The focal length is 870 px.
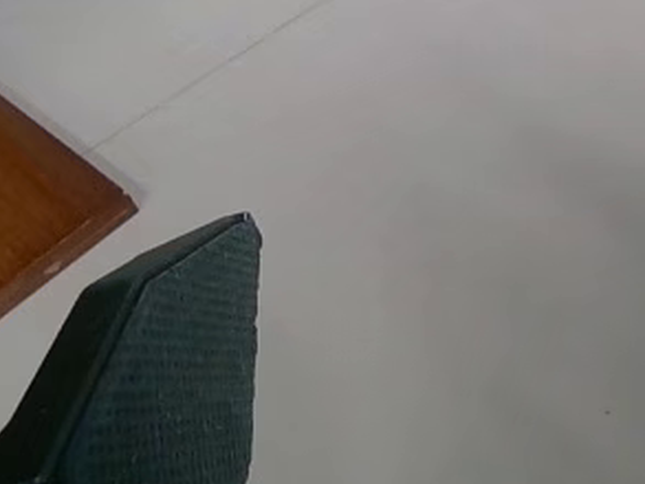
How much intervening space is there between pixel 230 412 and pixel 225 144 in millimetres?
212

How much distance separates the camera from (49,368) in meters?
0.075

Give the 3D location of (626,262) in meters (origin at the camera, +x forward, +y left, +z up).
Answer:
(0.212, -0.076, -0.006)

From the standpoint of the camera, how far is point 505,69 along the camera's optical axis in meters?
0.284

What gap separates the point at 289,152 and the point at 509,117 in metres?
0.073

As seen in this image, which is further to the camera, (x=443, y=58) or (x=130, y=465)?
(x=443, y=58)

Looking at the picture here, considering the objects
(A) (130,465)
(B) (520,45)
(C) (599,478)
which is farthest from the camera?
(B) (520,45)

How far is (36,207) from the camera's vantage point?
30.9cm

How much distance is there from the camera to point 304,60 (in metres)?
0.318

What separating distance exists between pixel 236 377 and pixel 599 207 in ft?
0.512

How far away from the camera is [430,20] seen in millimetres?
314

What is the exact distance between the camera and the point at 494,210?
24.0 cm

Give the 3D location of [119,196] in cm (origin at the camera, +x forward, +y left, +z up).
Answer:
(30.2, 6.7, 1.6)

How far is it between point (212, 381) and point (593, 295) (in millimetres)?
141

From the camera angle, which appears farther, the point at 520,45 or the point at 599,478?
the point at 520,45

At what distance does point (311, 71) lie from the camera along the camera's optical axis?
1.028 feet

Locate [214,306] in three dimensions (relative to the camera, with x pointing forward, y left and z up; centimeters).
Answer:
(9.4, 1.1, -0.7)

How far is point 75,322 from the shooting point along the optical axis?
8.0 centimetres

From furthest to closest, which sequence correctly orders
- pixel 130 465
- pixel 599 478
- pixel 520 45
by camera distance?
1. pixel 520 45
2. pixel 599 478
3. pixel 130 465

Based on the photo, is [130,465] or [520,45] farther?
[520,45]

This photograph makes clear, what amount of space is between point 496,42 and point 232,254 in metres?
0.217

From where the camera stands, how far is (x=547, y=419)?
19.2 centimetres

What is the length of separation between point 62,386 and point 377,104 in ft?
0.754
